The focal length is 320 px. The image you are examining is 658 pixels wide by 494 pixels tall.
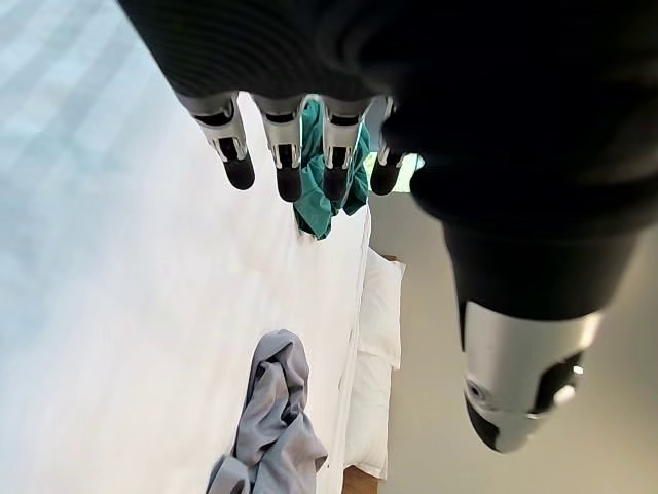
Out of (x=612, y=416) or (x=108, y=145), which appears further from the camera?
(x=612, y=416)

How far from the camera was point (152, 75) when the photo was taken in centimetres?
24.1

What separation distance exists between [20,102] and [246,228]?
0.23 metres

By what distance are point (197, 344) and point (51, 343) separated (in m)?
0.13

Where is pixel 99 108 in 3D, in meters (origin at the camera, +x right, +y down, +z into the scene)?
(-0.152, -0.101, 0.206)

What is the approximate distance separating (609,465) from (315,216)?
1.50 meters

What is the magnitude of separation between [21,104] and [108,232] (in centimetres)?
7.9

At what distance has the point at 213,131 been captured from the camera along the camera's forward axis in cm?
13.0

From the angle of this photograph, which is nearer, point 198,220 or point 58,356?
point 58,356

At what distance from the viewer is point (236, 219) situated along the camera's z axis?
0.36m

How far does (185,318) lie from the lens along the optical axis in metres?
0.28

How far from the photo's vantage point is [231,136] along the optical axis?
13.6 cm

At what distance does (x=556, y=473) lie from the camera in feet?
3.97

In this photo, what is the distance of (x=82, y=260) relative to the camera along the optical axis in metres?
0.20

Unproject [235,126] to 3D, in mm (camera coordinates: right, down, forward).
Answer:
(-41, -57, 131)

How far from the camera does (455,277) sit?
0.233 feet
